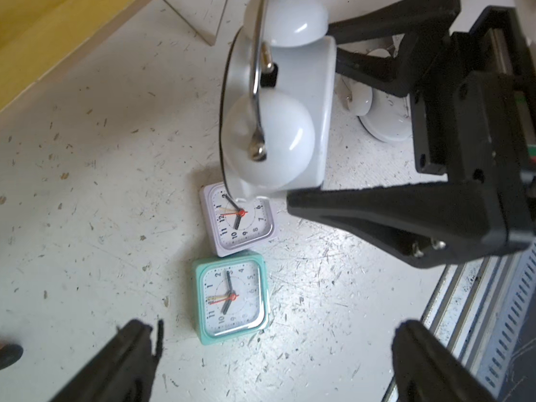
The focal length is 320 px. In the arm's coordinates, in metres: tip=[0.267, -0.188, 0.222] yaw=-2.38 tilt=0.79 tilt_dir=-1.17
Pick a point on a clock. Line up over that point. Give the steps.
Clock: at (240, 226)
Where the gripper would land: (201, 280)
Offset right in the picture ≈ 0.033 m
Offset up in the picture ≈ 0.040 m
Picture right, in the arm's axes = (cos(yaw), sin(yaw)) = (cos(-2.38), sin(-2.38)) = (-0.724, -0.690)
Picture up, in the arm's axes = (-sin(yaw), cos(yaw)) = (0.690, -0.724)
Move = offset right × picture right + offset up × picture up = 0.033 × (-0.724, -0.690) + 0.040 × (0.690, -0.724) = (0.004, -0.052) m
Goal = tip + move = (0.267, -0.188) + (0.004, -0.052) = (0.271, -0.240) m
Length of the move = √(0.004² + (-0.052)²) = 0.052 m
Lined up to begin with (within 0.02 m)? 0.052 ≥ 0.02, so no
